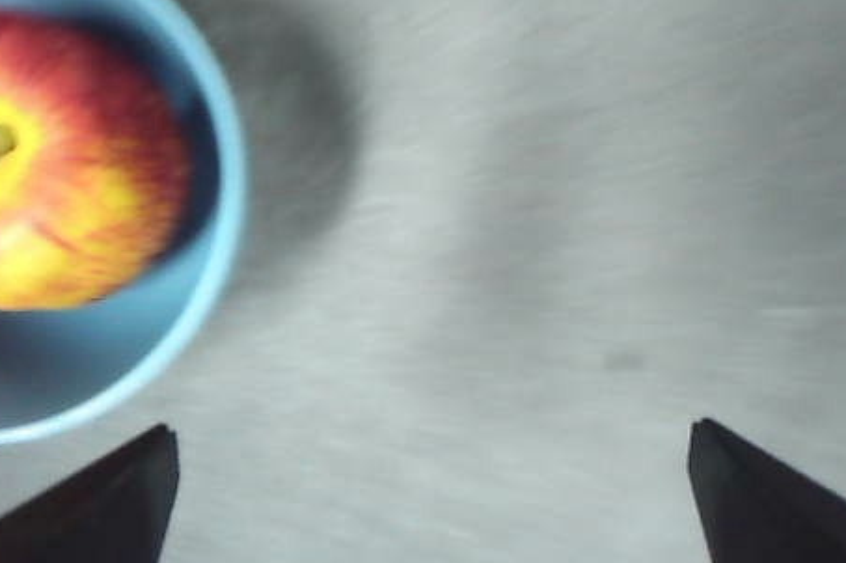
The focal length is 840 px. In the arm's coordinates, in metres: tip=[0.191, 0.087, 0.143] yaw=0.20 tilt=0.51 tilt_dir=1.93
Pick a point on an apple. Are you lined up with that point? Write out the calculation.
Apple: at (15, 161)
Going straight down, the gripper lands at: (468, 405)
Offset right in the picture ≈ -0.098 m
Offset up in the picture ≈ 0.055 m
Picture right, in the arm's axes = (cos(yaw), sin(yaw)) = (cos(0.20), sin(0.20)) = (0.980, 0.199)
Picture up, in the arm's axes = (-sin(yaw), cos(yaw)) = (-0.199, 0.980)
Move = offset right × picture right + offset up × picture up = -0.098 × (0.980, 0.199) + 0.055 × (-0.199, 0.980) = (-0.107, 0.034) m
Target = tip + move = (0.191, 0.087) + (-0.107, 0.034) = (0.084, 0.121) m
Distance to move = √((-0.107)² + 0.034²) = 0.112 m
Lined up (within 0.02 m)? 0.112 ≥ 0.02, so no
